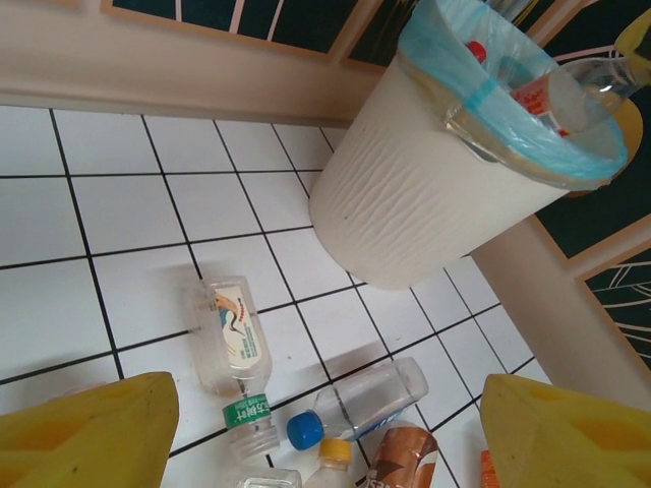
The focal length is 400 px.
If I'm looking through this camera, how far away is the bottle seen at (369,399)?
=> 42.7 centimeters.
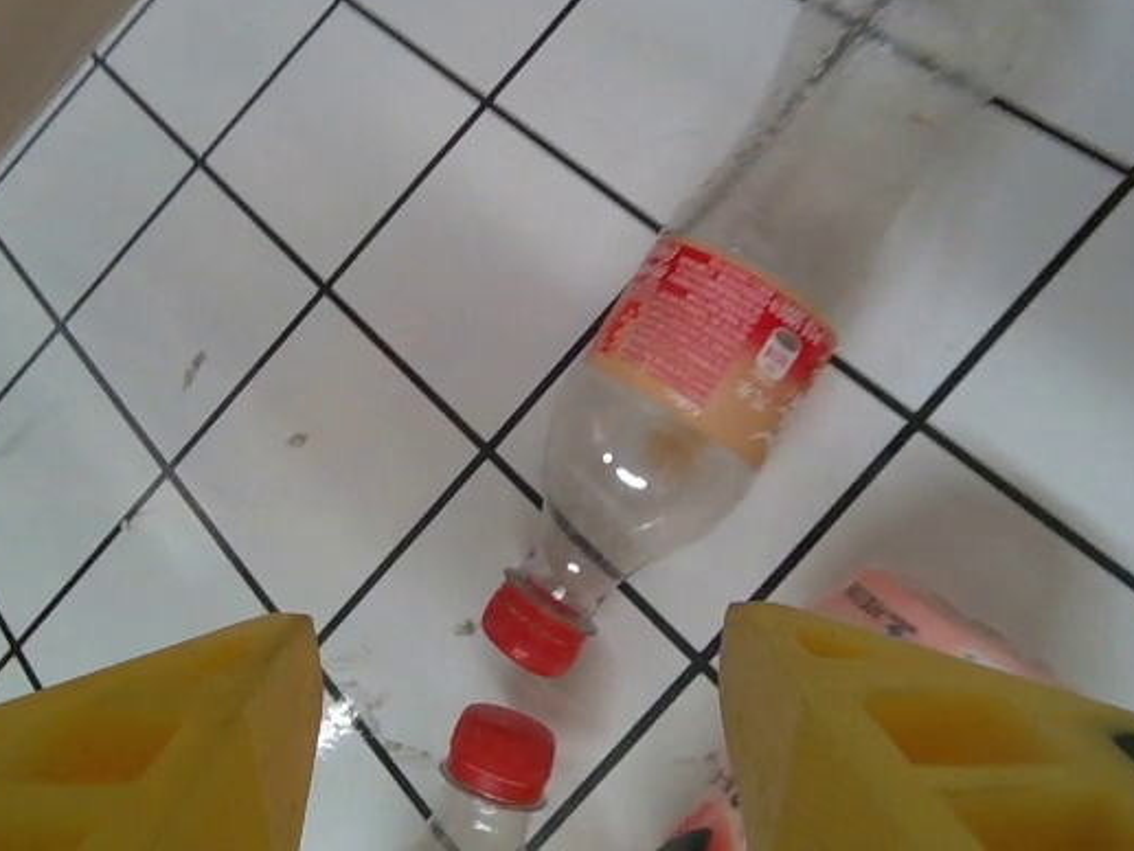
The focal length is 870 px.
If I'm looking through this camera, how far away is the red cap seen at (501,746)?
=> 24.1 centimeters.
